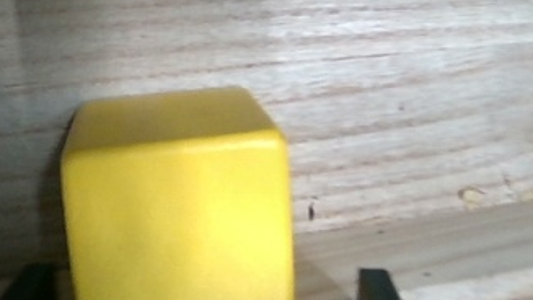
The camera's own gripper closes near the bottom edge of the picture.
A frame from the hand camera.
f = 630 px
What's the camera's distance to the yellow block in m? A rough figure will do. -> 0.14 metres.
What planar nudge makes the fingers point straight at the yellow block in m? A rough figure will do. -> 0.01 metres to the left, 0.04 metres up.
